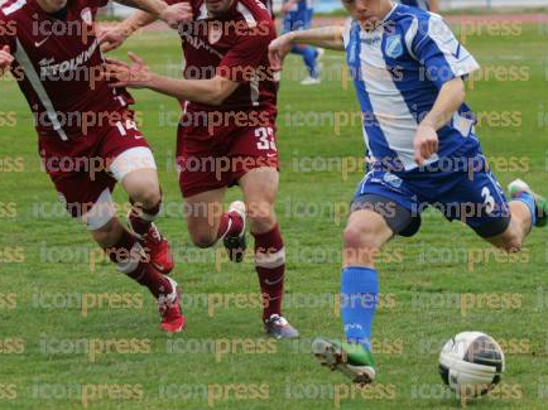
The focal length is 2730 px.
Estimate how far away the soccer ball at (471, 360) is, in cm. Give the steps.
Endpoints: (472, 330), (472, 398)
Real span ≈ 29.9 cm
Span in the image = 398 - 330 = 68 px
Distance = focal length * real span / span in the image = 2730 * 29.9 / 68 = 1200.4 cm
